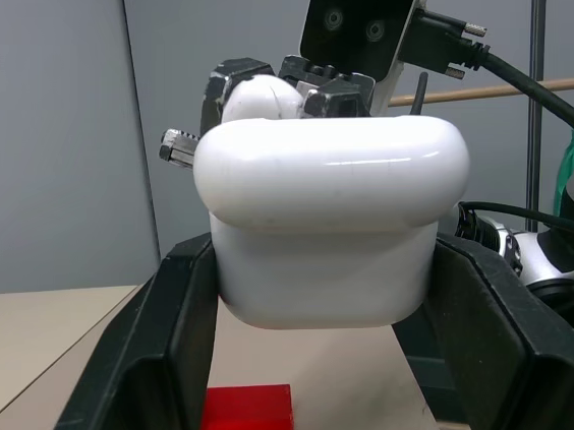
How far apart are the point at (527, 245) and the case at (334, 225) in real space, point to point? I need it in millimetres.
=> 291
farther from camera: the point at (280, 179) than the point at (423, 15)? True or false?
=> False
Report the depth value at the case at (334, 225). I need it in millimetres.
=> 74
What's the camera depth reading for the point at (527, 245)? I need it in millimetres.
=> 305
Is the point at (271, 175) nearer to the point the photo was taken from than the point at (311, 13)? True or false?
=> True
